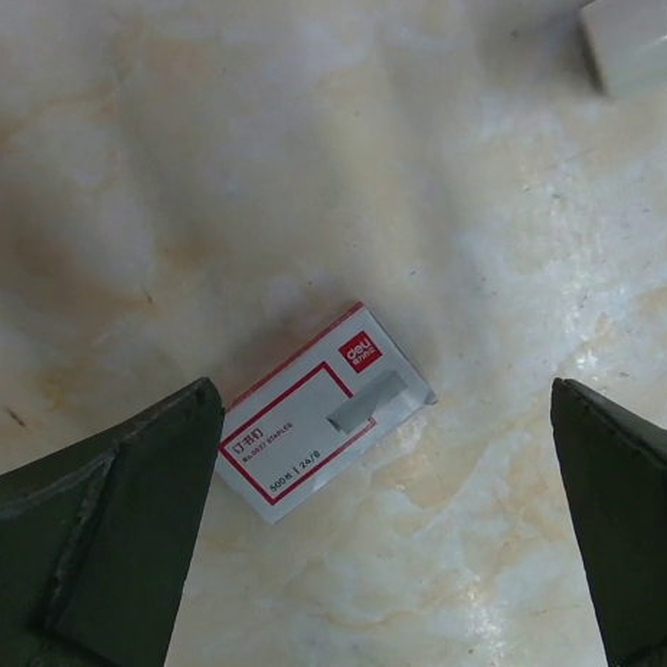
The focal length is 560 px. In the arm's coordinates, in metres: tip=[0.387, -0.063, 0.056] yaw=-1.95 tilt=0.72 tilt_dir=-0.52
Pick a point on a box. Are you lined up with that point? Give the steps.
Box: at (307, 421)
Going straight down, the gripper lands at: (377, 371)
Gap right in the image ≈ -0.022 m
Gap up in the image ≈ -0.015 m
Image right, in the arm's axes = (cos(yaw), sin(yaw)) = (cos(-1.95), sin(-1.95)) = (-0.370, -0.929)
Image up, in the arm's axes = (-sin(yaw), cos(yaw)) = (0.929, -0.370)
Move = gap right * image right + gap up * image up = -0.022 * (-0.370, -0.929) + (-0.015) * (0.929, -0.370) = (-0.006, 0.026) m
Goal = tip + move = (0.387, -0.063) + (-0.006, 0.026) = (0.381, -0.037) m
Distance to move = sqrt((-0.006)^2 + 0.026^2) = 0.027 m
Lined up (within 0.02 m)? 0.027 >= 0.02, so no
